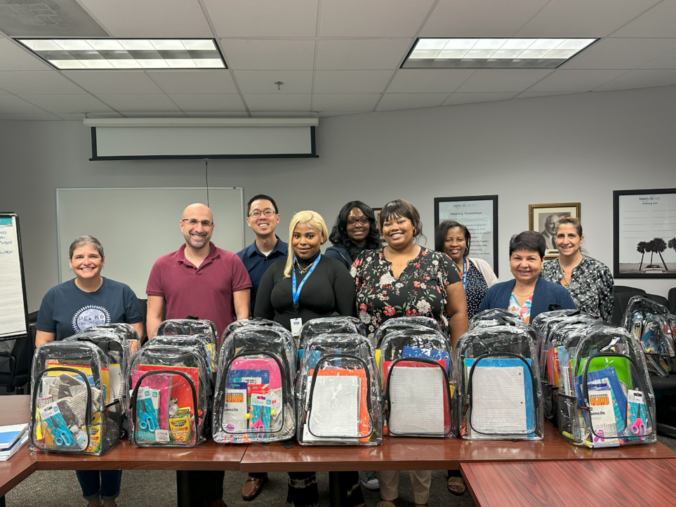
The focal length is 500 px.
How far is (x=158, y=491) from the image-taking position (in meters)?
2.86

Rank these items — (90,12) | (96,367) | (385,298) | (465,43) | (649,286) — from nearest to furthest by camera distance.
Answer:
1. (96,367)
2. (385,298)
3. (90,12)
4. (465,43)
5. (649,286)

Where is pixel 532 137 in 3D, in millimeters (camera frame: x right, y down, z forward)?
(2056, -1221, 5264)

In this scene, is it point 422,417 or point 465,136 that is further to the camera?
point 465,136

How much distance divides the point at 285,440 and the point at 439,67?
3.48 m

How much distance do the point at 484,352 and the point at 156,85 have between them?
3.92 metres

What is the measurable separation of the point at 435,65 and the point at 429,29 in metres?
0.74

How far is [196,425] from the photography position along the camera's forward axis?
1.57 m

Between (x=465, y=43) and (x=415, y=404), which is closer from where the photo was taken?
(x=415, y=404)

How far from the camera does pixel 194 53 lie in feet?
12.3

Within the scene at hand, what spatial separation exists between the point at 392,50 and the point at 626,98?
284 centimetres

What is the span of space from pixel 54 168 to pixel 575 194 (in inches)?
229

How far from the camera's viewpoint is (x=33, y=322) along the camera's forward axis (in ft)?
14.7

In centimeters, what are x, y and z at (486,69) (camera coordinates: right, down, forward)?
(128, -157, 427)

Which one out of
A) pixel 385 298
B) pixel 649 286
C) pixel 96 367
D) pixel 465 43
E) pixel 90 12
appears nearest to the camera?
pixel 96 367

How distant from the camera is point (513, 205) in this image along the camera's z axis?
5355mm

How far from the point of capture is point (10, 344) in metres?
4.04

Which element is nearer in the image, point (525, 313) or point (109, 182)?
point (525, 313)

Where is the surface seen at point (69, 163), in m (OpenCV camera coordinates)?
(-3.12, -1.05, 5.77)

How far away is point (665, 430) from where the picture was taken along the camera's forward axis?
353 centimetres

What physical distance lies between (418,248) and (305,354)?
0.96 meters

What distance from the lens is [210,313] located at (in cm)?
253

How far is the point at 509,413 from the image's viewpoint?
157 centimetres
